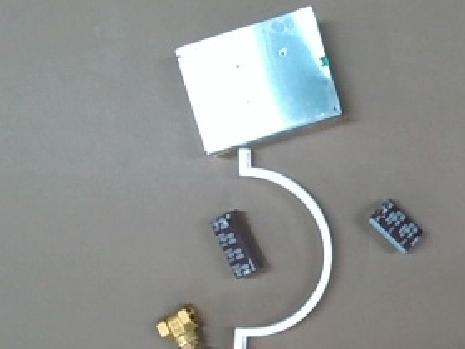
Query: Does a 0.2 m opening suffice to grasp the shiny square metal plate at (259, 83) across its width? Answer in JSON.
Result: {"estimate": true}
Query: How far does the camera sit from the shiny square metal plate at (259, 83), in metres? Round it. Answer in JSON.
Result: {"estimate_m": 0.58}
